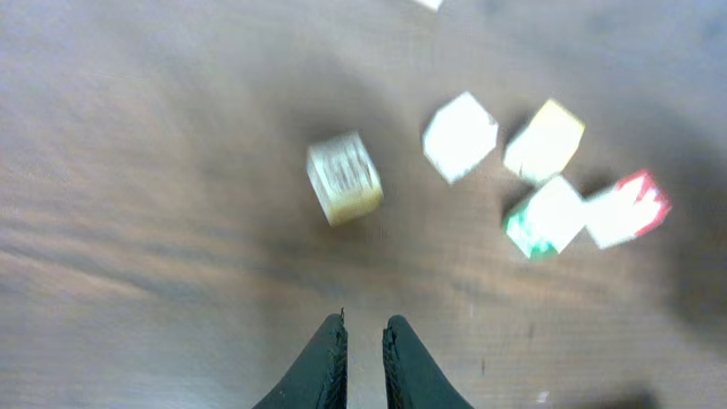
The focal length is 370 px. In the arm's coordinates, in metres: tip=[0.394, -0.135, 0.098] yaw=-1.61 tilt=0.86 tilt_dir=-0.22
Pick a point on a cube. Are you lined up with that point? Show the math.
Cube: pixel (460, 134)
Going straight down, the gripper lands at: (321, 345)
Error right in the picture ≈ 0.074 m
Error up in the picture ≈ 0.120 m
Picture right, in the arm's axes = (cos(yaw), sin(yaw)) = (cos(-1.61), sin(-1.61)) = (-0.039, -0.999)
Picture up, in the arm's axes = (-sin(yaw), cos(yaw)) = (0.999, -0.039)
Move = error right · picture right + error up · picture up = 0.074 · (-0.039, -0.999) + 0.120 · (0.999, -0.039) = (0.117, -0.079) m
New position = tip + move = (0.394, -0.135) + (0.117, -0.079) = (0.511, -0.214) m
Distance to move = √(0.117² + (-0.079)²) = 0.141 m
Lined up (within 0.02 m)? 0.141 ≥ 0.02, so no
